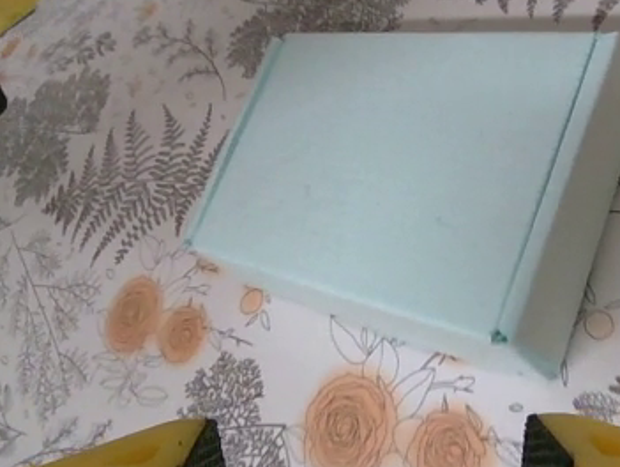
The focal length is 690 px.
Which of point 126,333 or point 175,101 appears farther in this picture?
point 175,101

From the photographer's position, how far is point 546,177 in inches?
7.74

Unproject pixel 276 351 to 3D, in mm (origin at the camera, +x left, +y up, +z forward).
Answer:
(13, -48, 292)

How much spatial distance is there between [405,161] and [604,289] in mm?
77

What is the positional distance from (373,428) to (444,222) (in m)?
0.09

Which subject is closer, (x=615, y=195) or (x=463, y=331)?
(x=463, y=331)

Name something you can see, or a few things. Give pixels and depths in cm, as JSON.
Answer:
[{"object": "paper box", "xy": [405, 177], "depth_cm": 22.8}]

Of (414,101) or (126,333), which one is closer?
(414,101)

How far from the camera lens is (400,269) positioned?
0.22 m

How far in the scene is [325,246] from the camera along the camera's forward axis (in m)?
0.24

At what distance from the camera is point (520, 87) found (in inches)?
8.37

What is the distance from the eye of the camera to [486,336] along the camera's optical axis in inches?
7.46

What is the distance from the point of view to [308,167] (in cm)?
25.8

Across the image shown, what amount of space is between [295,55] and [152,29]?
0.21 meters

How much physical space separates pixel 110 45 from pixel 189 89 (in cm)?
11.9

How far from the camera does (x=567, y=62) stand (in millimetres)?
206

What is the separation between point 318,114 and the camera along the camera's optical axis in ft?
0.87

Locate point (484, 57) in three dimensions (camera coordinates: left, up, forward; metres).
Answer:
(-0.059, 0.059, 0.226)
